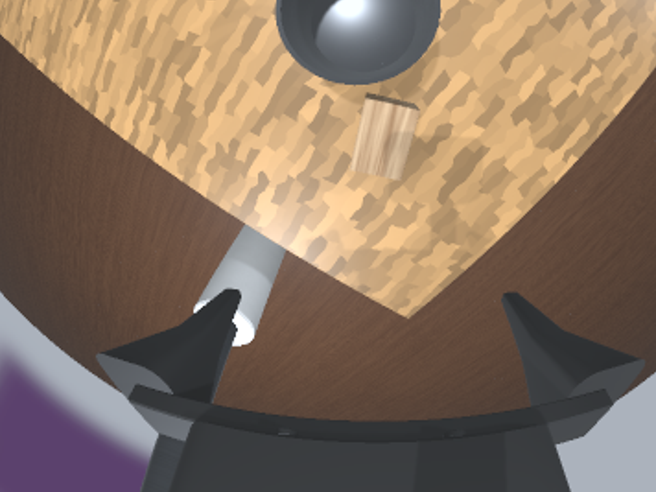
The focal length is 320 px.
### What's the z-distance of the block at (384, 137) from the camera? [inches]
9.0 inches.

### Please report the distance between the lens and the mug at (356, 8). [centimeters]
19.8 centimeters.

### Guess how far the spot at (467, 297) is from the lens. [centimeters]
157.9 centimeters.

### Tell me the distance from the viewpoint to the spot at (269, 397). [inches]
96.8 inches.

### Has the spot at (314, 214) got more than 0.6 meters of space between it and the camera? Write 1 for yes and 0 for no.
0

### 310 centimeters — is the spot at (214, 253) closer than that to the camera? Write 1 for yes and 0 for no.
1

